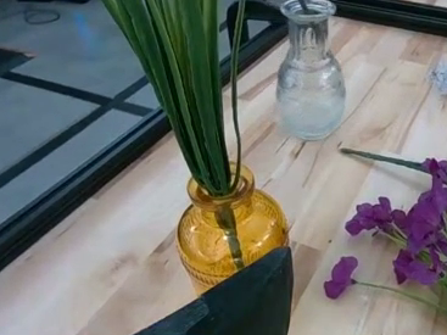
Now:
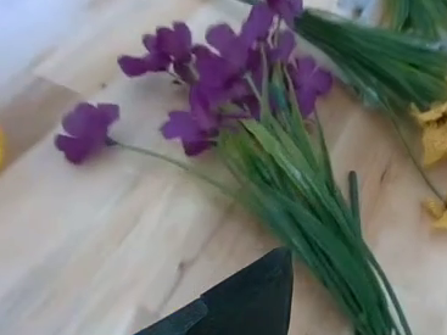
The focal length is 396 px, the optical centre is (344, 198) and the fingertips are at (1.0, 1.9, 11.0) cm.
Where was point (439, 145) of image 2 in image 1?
out of view
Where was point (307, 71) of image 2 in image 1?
out of view
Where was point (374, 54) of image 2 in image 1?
out of view
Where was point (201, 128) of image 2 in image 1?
[407, 265]
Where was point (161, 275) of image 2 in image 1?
out of view
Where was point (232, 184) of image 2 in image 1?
[432, 300]
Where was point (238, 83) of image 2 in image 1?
[432, 234]
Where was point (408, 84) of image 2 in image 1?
out of view
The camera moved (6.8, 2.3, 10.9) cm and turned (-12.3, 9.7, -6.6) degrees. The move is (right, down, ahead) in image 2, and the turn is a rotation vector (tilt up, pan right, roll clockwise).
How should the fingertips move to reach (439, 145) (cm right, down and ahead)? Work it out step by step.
In image 1: out of view, so can't triangulate
Estimated depth ≈ 21.6 cm
Right of the camera = (x - centre x) · depth / focal length = (439 - 344) · 21.6 / 396 = 5.2 cm
Down from the camera = (y - centre y) · depth / focal length = (145 - 198) · 21.6 / 396 = -2.9 cm
Offset = (right, down, depth) - fingertips = (5.2, -2.9, 21.6) - (1.0, 1.9, 11.0) = (4.2, -4.8, 10.6) cm
Between the fingers? no
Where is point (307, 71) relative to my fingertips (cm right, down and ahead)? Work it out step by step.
In image 1: out of view, so can't triangulate
Estimated depth ≈ 24.8 cm
Right of the camera = (x - centre x) · depth / focal length = (307 - 344) · 24.8 / 396 = -2.3 cm
Down from the camera = (y - centre y) · depth / focal length = (71 - 198) · 24.8 / 396 = -8.0 cm
Offset = (right, down, depth) - fingertips = (-2.3, -8.0, 24.8) - (1.0, 1.9, 11.0) = (-3.3, -9.9, 13.8) cm
Between the fingers? no
